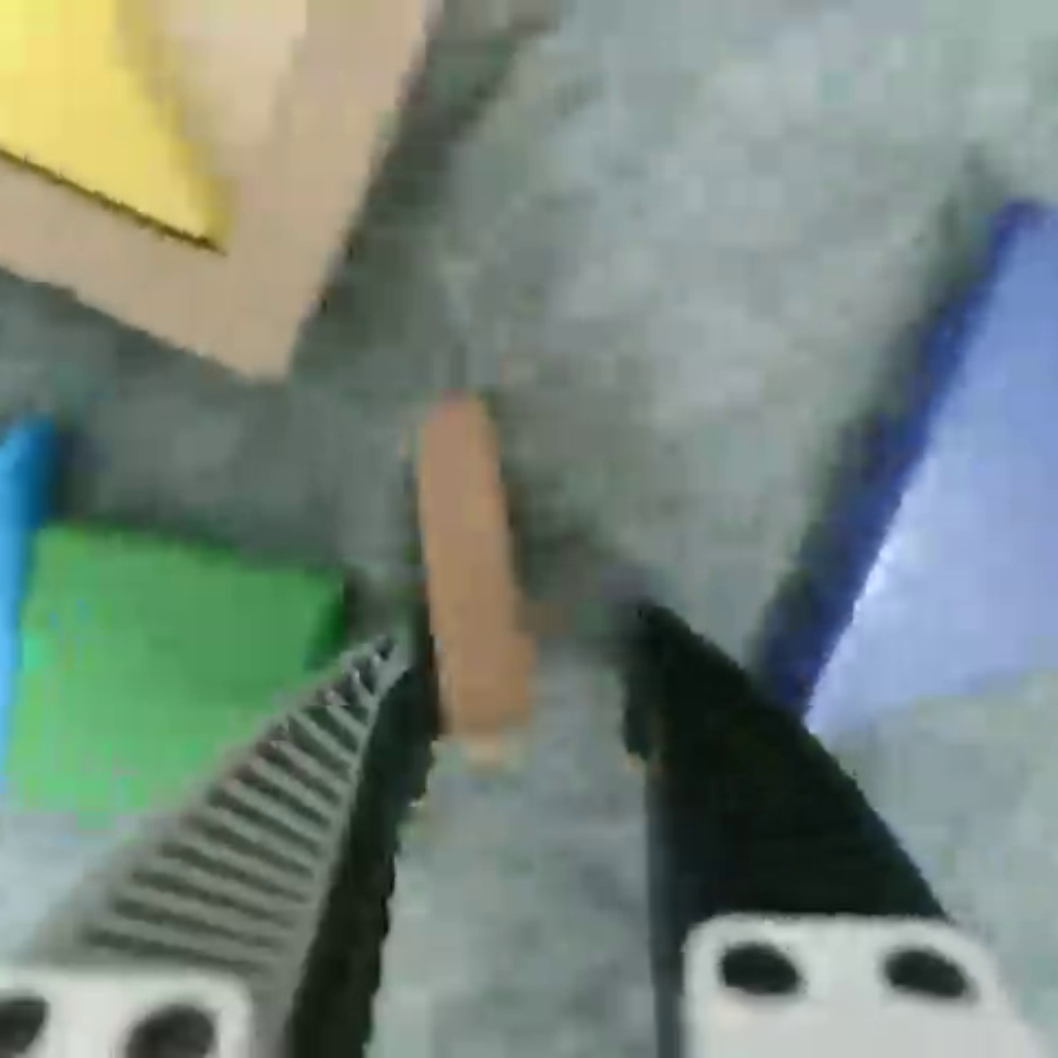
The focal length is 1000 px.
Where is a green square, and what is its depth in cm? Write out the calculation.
Position in the image: (166, 649)
Edge pixels: (23, 662), (282, 702)
Span in pixels = √((282 - 23)² + (702 - 662)²) = 262 px
Physical span ≈ 2.6 cm
Depth = focal length · physical span / span in pixels = 1000 · 2.6 / 262 = 9.9 cm
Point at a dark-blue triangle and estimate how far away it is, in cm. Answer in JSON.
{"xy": [988, 549], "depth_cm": 9.4}
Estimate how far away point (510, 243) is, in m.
0.09
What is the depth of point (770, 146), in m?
0.08
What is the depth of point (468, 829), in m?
0.12
